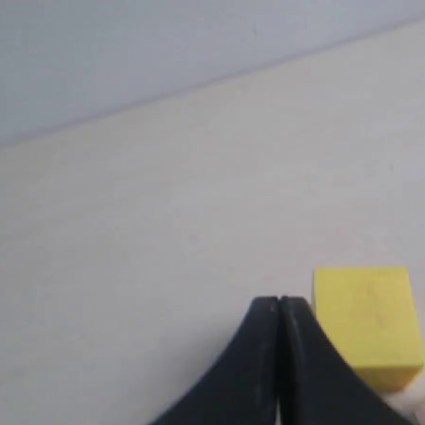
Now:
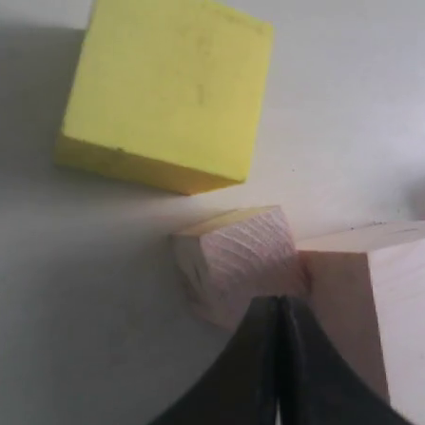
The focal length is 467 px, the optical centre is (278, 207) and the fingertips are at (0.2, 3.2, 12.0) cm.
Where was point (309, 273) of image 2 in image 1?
out of view
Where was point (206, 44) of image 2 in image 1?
[372, 291]
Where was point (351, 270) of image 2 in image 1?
out of view
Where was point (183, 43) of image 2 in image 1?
[360, 295]
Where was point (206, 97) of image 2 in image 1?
[383, 320]
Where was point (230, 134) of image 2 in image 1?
[405, 338]
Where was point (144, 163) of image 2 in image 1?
[365, 368]
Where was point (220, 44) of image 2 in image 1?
[379, 288]
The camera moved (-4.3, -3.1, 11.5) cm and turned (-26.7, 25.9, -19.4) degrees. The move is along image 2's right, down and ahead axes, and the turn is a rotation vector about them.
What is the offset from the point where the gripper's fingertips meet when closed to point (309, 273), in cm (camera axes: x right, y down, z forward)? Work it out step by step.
In image 1: out of view, so can't triangulate
Depth ≈ 19.8 cm
Right of the camera = (x - centre x) * depth / focal length = (309 - 278) * 19.8 / 467 = 1.3 cm
Down from the camera = (y - centre y) * depth / focal length = (273 - 207) * 19.8 / 467 = 2.8 cm
From the fingertips = (right, down, depth) - fingertips = (1.3, 2.8, 19.8) - (0.2, 3.2, 12.0) = (1.1, -0.4, 7.8) cm
Between the fingers? no
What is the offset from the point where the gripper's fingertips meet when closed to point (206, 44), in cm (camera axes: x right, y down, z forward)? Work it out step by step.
In image 1: (372, 291)
Lens distortion: small
With the camera's turn undone = (372, 291) rotated by (26.7, -25.9, 19.4) degrees = (161, 58)
Disparity in x = 161 - 206 = -45 px
Pixels from centre = 161 - 278 = -117 px
Depth = (focal length * move right - pixels from centre * move ahead) / disparity = (467 * (-4.3) - (-117) * 11.5) / (-45) = (-2008.1 - (-1345.5)) / (-45) = -662.6 / (-45) = 14.7 cm
Right of the camera = (x - centre x) * depth / focal length = (206 - 278) * 14.7 / 467 = -2.3 cm
Down from the camera = (y - centre y) * depth / focal length = (44 - 207) * 14.7 / 467 = -5.1 cm
From the fingertips = (right, down, depth) - fingertips = (-2.3, -5.1, 14.7) - (0.2, 3.2, 12.0) = (-2.5, -8.3, 2.7) cm
Between the fingers? no
